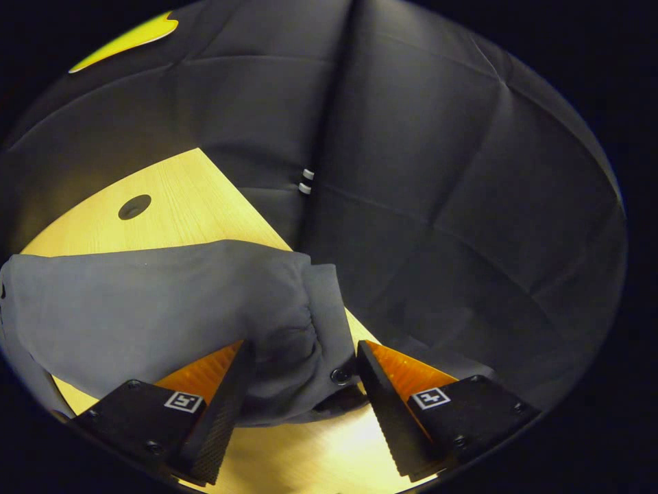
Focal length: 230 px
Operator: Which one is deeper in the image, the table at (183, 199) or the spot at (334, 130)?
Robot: The spot at (334, 130) is the farther one.
